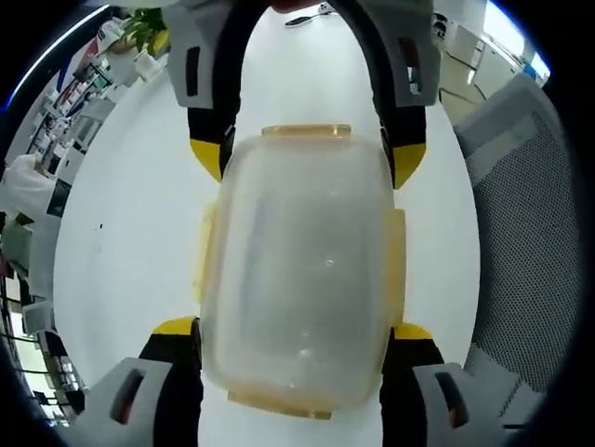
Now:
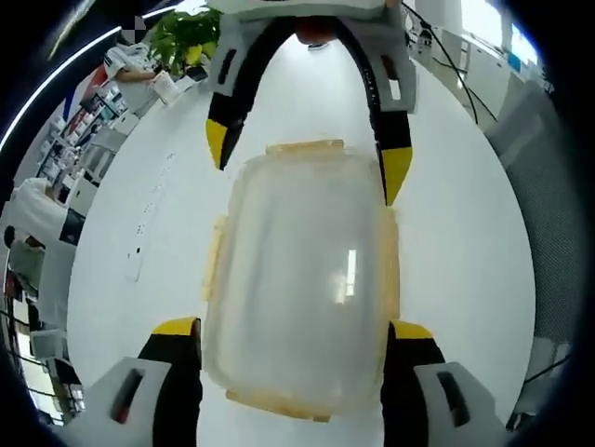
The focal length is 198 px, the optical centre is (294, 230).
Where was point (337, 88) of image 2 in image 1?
[285, 69]
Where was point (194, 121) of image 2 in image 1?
[159, 102]
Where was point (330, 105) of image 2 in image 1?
[268, 88]
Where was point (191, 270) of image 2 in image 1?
[132, 244]
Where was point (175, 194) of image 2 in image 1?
[130, 176]
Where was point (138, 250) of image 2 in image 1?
[103, 224]
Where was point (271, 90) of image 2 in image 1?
hidden
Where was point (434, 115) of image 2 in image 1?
hidden
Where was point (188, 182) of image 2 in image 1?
[140, 166]
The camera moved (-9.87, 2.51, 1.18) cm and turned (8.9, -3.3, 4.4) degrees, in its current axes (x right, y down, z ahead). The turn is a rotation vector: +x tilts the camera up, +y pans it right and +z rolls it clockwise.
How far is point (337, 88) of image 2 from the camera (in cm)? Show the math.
Match in image 1: (285, 69)
Lens distortion: too large to triangulate
Estimated depth: about 28.7 cm
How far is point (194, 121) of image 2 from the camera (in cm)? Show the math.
Match in image 1: (159, 102)
Lens distortion: too large to triangulate
Estimated depth: about 37.5 cm
